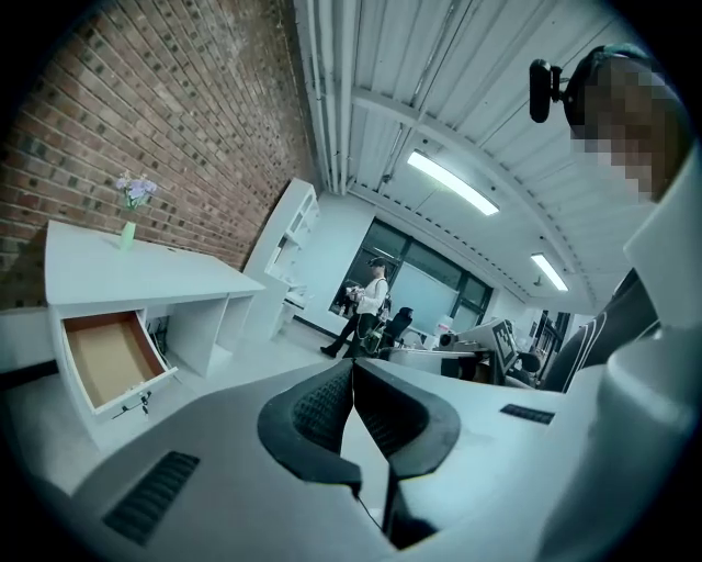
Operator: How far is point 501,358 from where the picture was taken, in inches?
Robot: roughly 5.8 inches
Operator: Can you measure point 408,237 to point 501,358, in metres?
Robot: roughly 3.949 metres
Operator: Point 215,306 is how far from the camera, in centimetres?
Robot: roughly 88.7 centimetres
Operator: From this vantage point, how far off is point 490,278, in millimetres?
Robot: roughly 3613 millimetres
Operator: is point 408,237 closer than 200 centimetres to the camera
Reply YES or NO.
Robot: NO
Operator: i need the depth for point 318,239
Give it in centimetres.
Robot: roughly 322.5 centimetres
